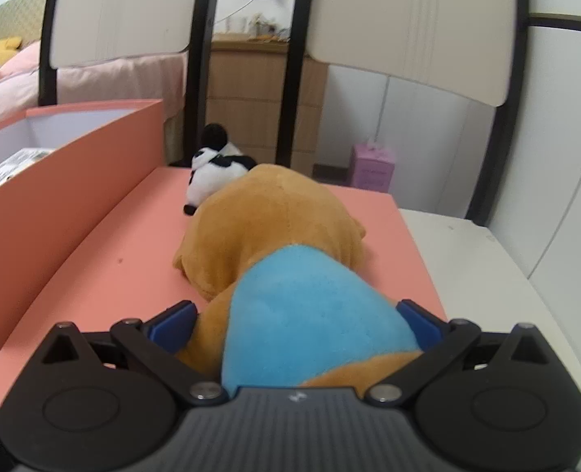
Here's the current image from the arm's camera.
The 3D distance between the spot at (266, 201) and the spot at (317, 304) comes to 7.8 cm.
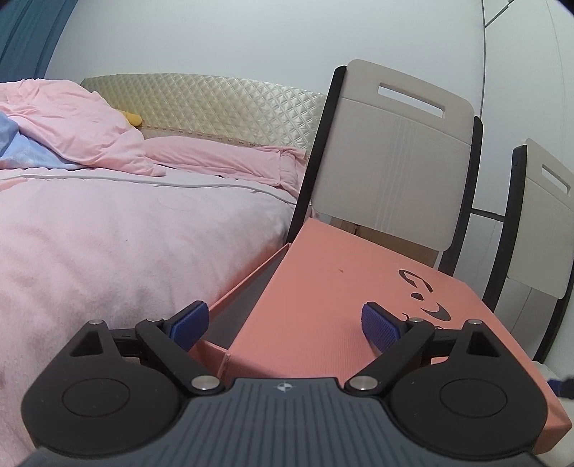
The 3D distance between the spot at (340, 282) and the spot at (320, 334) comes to 7.7 cm.
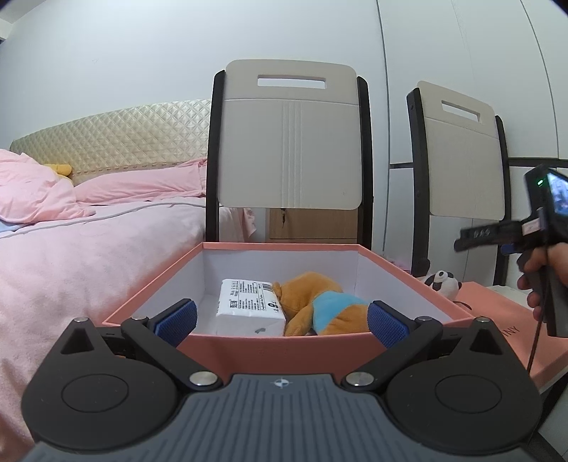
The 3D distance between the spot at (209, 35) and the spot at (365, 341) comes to 167.4 cm.
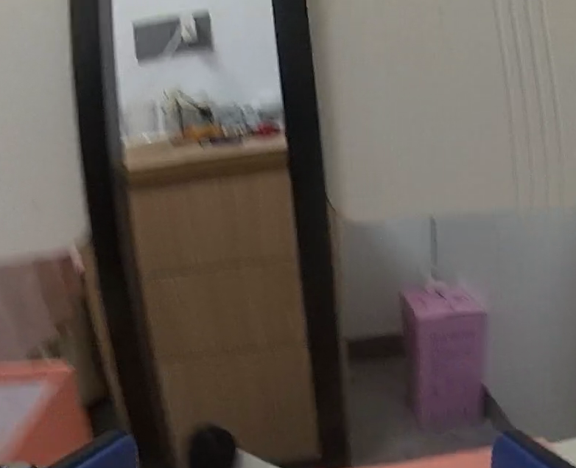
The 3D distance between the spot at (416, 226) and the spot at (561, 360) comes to 63.4 cm.
